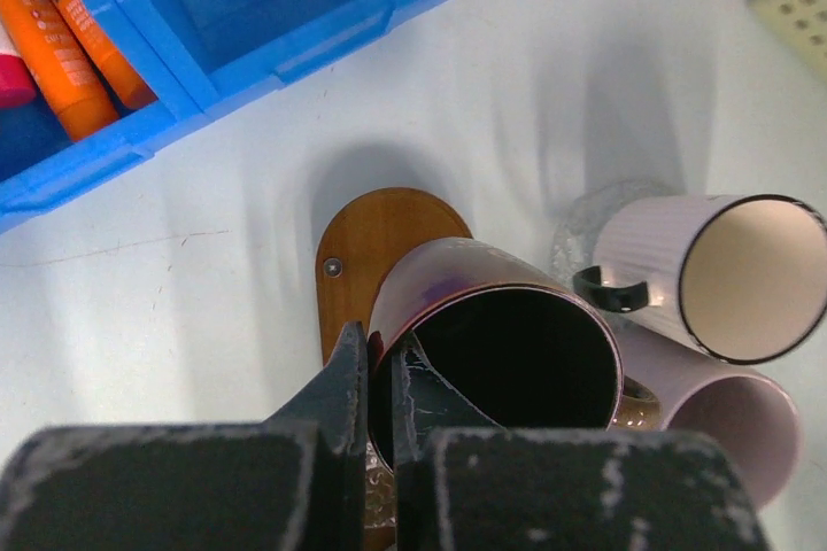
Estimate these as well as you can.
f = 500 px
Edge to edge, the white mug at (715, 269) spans 0.08 m.
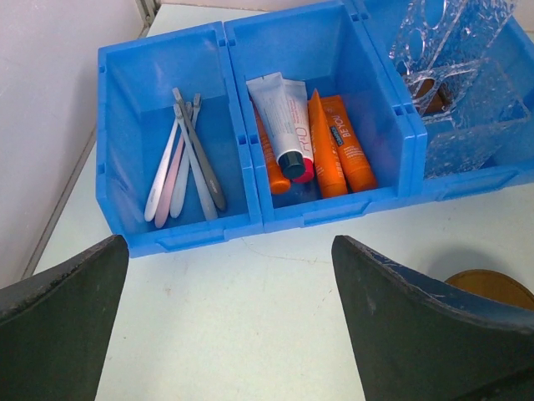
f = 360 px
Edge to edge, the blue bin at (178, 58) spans 0.15 m.
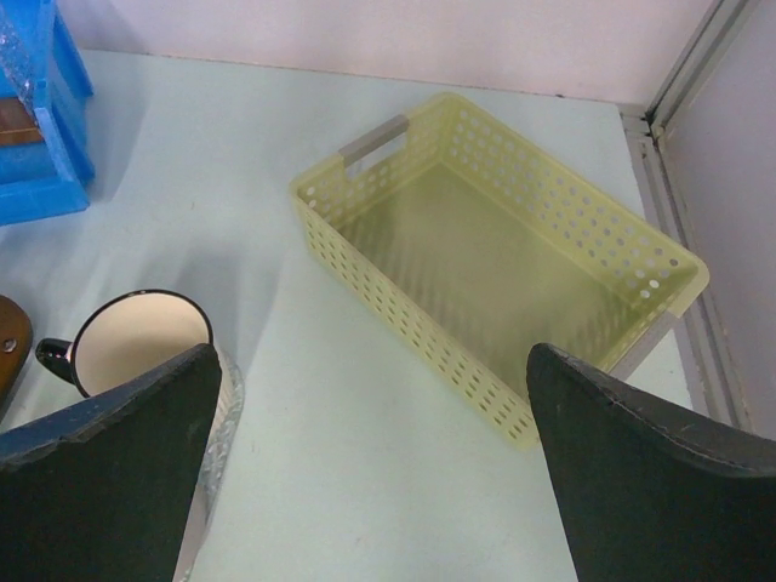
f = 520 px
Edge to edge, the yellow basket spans 0.29 m.
